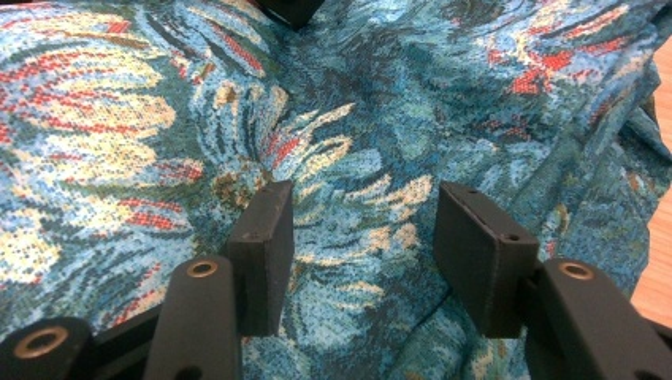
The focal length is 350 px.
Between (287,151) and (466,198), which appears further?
(287,151)

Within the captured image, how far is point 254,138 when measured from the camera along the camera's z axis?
4.81 inches

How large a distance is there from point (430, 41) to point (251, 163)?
8.7cm

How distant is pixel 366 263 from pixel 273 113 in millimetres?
66

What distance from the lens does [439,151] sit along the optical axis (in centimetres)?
12.6

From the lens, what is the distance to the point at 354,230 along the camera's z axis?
0.385ft

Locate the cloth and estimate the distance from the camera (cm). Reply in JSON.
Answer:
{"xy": [357, 119], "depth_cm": 13.6}

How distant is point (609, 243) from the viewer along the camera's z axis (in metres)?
0.11

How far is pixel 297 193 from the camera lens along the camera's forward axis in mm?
121

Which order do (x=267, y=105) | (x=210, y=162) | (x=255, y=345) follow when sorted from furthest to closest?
(x=267, y=105) > (x=210, y=162) > (x=255, y=345)

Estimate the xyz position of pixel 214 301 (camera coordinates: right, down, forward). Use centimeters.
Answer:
(-2.0, 1.9, 5.7)

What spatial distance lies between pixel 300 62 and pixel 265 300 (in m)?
0.11

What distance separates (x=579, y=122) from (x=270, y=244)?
4.37 inches

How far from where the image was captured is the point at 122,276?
0.274 feet

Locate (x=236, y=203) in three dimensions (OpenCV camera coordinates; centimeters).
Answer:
(-2.8, 0.4, 9.9)

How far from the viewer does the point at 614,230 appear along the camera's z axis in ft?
0.38

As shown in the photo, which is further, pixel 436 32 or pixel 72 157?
pixel 436 32

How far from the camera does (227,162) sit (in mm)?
112
